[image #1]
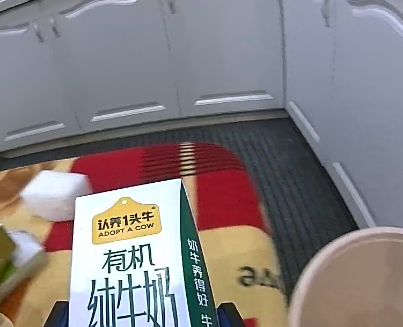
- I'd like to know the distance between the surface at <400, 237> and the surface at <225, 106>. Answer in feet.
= 3.8
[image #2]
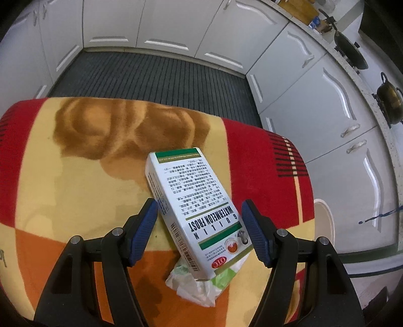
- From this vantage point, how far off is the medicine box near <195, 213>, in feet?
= 0.3
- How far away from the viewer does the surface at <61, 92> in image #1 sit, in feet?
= 4.3
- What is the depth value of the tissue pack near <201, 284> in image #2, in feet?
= 0.3
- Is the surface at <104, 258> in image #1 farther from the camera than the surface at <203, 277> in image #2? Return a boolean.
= true
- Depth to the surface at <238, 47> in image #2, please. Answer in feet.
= 2.9
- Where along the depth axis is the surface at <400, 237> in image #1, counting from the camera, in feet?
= 1.1
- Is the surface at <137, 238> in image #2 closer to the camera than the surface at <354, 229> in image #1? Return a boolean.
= true
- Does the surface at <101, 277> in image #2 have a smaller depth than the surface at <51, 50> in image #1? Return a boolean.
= true
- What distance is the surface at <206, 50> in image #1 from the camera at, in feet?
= 4.2
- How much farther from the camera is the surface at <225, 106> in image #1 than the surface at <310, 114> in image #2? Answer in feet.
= 2.8
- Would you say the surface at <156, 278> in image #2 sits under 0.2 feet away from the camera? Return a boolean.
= false
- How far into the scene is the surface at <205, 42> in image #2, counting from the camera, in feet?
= 2.8
